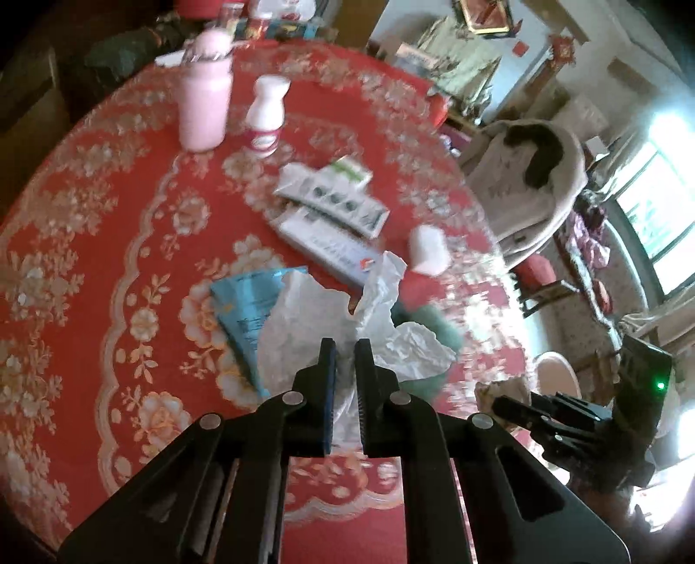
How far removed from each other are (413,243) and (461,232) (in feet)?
0.480

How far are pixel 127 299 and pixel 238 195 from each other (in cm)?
16.7

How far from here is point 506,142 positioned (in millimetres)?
782

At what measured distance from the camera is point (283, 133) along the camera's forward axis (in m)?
0.367

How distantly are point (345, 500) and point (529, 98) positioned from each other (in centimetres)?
381.2

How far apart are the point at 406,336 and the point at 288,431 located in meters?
0.089

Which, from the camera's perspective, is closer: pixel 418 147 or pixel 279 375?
pixel 279 375

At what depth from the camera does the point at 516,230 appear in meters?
0.742

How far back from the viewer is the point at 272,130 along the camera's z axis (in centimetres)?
29.0

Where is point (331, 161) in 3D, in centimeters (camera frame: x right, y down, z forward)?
(-1.8, -18.1, 36.7)

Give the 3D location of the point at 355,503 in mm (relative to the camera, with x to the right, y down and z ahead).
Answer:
(10, 185, 169)

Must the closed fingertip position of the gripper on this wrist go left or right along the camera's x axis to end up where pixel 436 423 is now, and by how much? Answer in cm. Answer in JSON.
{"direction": "right", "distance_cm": 2.6}

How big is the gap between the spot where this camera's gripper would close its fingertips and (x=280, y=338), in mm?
35

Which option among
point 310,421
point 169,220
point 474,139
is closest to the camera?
point 310,421

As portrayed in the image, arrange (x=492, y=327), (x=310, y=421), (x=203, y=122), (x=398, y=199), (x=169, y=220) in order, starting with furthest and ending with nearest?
(x=398, y=199) → (x=492, y=327) → (x=203, y=122) → (x=169, y=220) → (x=310, y=421)

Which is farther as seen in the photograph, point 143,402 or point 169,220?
point 169,220

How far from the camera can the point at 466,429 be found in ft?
0.216

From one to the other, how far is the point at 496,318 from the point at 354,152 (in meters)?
0.338

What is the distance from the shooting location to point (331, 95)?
1.666 ft

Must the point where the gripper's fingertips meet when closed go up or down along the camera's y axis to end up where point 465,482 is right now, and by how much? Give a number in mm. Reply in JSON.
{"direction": "down", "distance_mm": 20}

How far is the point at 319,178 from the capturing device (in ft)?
0.851

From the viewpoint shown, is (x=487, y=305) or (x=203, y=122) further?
(x=487, y=305)

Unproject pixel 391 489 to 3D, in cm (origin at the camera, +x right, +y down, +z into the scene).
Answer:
(4.3, 18.3, 18.4)

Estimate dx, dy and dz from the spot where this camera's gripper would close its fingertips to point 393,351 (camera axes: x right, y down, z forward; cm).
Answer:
(2.6, 0.1, 0.5)

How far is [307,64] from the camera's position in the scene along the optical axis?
534 millimetres

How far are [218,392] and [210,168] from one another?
25.9 cm

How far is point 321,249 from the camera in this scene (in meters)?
0.256
